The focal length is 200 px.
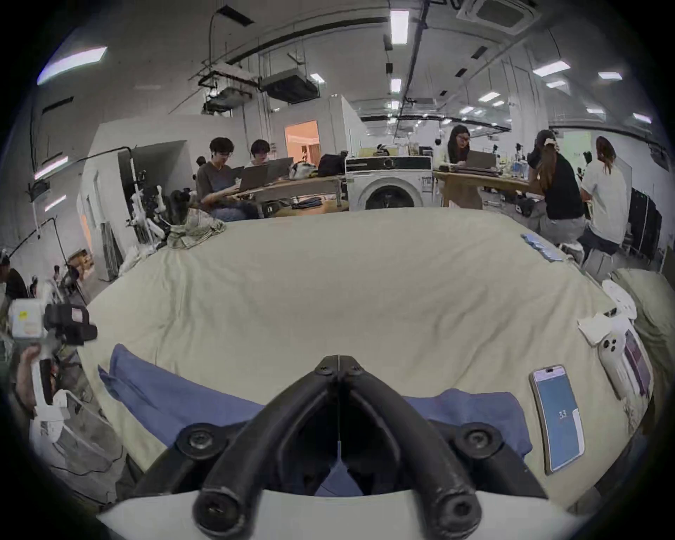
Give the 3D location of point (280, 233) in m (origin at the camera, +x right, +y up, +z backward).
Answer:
(-0.236, 0.151, -0.791)

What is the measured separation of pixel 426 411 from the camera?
0.540 ft

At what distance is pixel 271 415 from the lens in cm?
6.4

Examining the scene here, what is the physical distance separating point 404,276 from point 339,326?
0.610 ft

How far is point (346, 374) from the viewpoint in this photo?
88mm

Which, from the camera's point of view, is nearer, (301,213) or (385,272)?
(385,272)

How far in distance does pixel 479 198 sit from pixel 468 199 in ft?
0.37

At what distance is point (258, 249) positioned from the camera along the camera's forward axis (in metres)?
0.65

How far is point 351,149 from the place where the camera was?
5683 mm

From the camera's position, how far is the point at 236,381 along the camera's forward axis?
225mm

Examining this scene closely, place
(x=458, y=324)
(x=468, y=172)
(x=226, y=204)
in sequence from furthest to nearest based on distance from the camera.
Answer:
(x=226, y=204) → (x=468, y=172) → (x=458, y=324)

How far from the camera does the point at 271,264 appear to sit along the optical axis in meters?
0.53

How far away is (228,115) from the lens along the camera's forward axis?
4.37 metres

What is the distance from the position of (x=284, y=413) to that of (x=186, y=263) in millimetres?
796

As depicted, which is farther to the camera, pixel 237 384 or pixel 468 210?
pixel 468 210

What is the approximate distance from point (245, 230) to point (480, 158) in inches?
72.57

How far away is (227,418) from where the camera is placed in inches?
6.68

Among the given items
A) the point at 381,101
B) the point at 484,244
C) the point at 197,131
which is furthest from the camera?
the point at 381,101

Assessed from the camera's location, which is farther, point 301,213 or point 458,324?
point 301,213

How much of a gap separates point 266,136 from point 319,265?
21.319 ft

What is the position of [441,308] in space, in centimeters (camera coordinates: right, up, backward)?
(17.5, -6.5, -30.5)

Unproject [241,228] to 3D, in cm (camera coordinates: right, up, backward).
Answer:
(-51.5, 22.4, -98.2)

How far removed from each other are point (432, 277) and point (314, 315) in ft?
0.83
